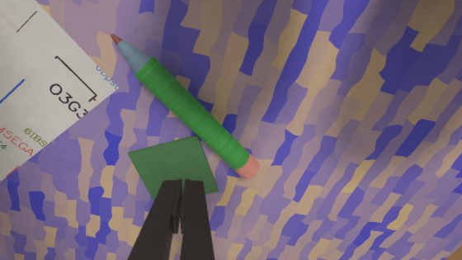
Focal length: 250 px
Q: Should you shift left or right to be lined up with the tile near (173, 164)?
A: left
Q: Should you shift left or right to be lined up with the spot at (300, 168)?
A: right
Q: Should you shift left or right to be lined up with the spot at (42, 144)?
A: left
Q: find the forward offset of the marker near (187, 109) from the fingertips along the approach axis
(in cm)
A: around 6.2 centimeters
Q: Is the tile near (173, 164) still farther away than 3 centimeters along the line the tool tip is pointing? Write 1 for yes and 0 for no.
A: 1
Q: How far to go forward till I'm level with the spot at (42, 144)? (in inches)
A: around 3.1 inches
